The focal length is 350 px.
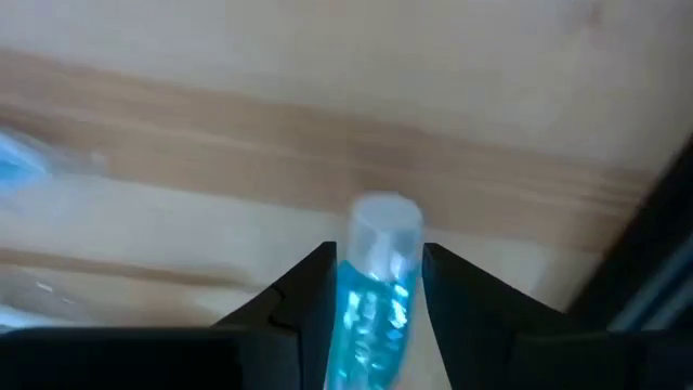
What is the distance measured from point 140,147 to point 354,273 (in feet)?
0.27

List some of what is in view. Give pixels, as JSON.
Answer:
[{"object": "clear blue-filled tube", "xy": [379, 284]}]

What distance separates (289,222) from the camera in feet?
0.42

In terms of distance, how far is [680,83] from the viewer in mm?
108

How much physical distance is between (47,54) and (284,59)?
6.5 cm

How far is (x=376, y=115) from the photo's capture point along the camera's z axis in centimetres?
10.9

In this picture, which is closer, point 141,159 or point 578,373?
point 578,373

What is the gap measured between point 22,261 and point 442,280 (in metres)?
0.15

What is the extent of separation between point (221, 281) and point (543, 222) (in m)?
0.13

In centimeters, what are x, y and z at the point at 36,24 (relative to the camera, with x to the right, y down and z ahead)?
(-8.1, -4.5, 9.2)

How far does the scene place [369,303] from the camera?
0.408ft

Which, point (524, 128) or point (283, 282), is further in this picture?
point (524, 128)

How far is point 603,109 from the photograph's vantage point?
0.364 ft

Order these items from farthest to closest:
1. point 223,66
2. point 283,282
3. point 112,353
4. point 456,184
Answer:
1. point 456,184
2. point 223,66
3. point 283,282
4. point 112,353

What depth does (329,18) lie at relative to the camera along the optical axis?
94mm

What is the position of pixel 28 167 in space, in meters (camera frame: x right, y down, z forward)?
(-0.100, -0.009, 0.110)

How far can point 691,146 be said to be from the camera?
0.12m

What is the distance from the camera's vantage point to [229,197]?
12.1 centimetres
